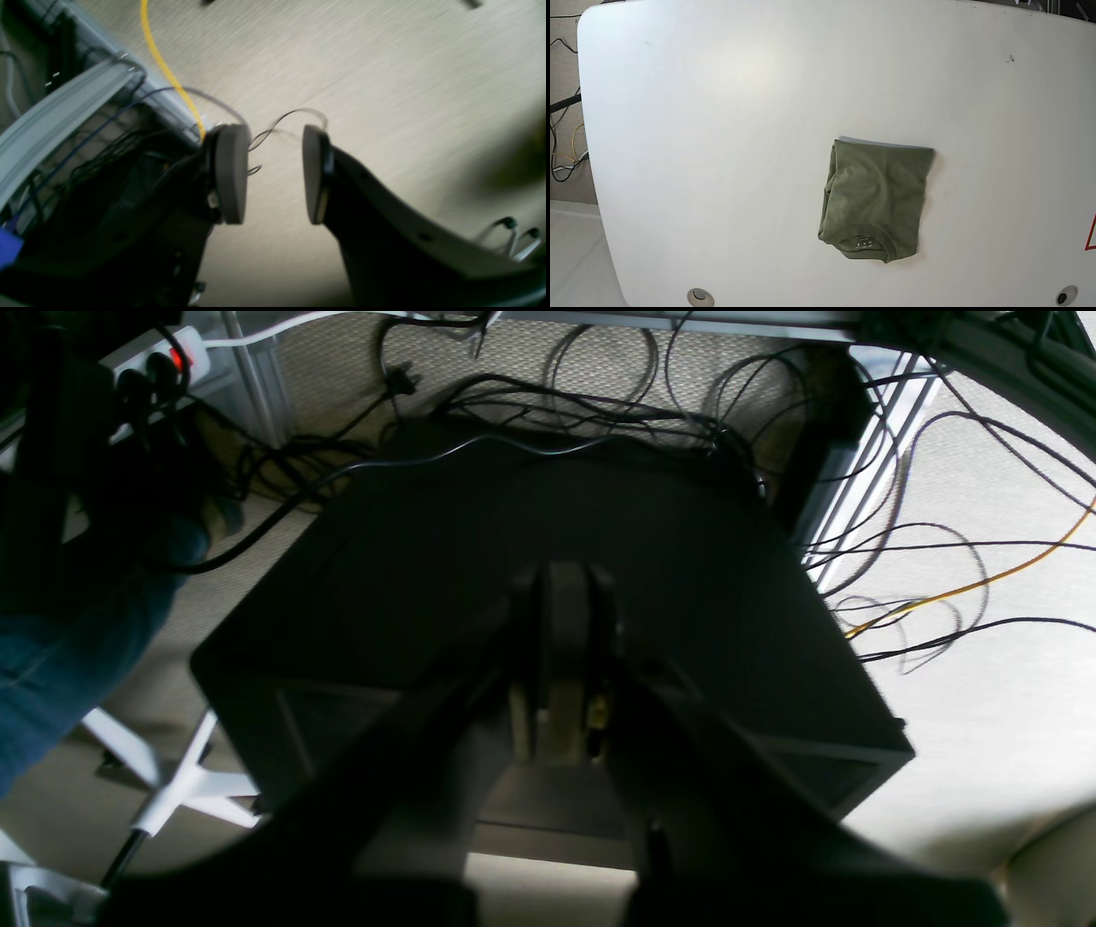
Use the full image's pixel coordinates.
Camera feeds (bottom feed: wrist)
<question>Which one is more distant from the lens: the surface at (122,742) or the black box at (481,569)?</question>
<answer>The surface at (122,742)</answer>
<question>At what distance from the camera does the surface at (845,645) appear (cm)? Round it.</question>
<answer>Approximately 34 centimetres</answer>
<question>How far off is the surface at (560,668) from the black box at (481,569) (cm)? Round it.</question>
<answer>Approximately 29 centimetres</answer>
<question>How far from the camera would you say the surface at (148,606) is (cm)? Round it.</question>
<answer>Approximately 53 centimetres</answer>
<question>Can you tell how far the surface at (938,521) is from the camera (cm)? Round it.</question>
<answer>Approximately 66 centimetres</answer>
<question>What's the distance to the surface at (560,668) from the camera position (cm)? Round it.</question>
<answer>Approximately 9 centimetres</answer>
